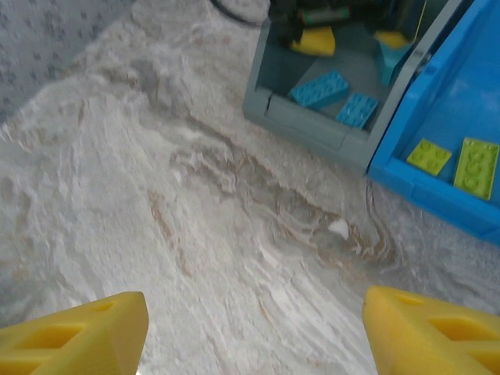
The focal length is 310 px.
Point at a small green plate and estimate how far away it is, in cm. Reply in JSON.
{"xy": [427, 155], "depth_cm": 30.6}
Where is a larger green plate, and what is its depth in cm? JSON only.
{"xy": [476, 166], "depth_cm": 30.0}
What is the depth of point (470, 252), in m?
0.280
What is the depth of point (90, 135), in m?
0.437
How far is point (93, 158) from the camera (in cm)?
41.6
